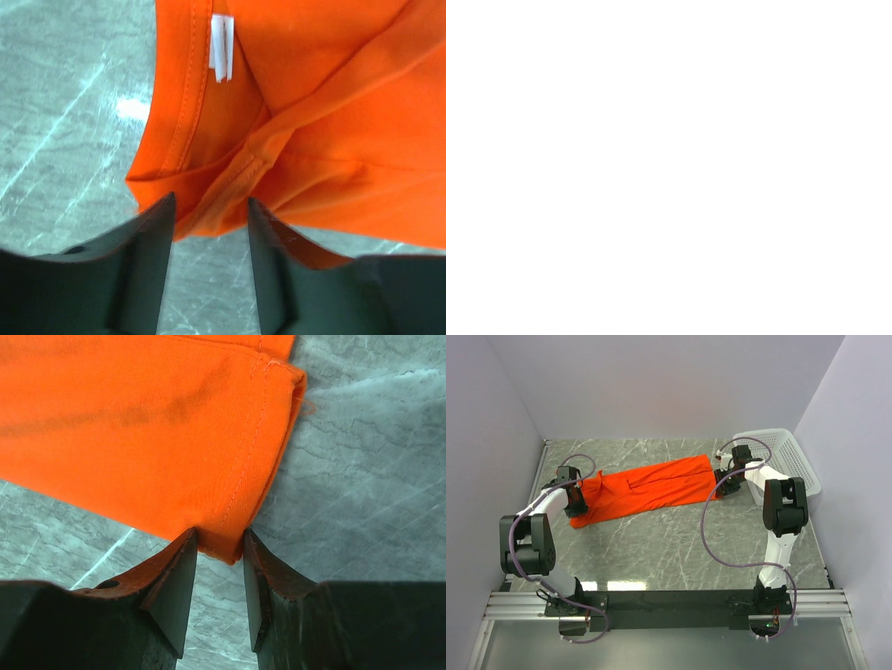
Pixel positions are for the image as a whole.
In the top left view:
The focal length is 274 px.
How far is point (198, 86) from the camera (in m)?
0.148
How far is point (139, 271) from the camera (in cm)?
8.8
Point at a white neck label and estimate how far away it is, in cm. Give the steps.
Pixel: (222, 47)
Opposite edges: (210, 47), (232, 48)
Size in the image = √((232 - 210)² + (48 - 47)²) = 22 px
Real size ≈ 1.1 cm
Distance from the camera = focal length · real size / size in the image = 274 · 1.1 / 22 = 13.7 cm
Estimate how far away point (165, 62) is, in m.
0.143
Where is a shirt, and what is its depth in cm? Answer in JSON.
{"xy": [334, 140], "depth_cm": 14.4}
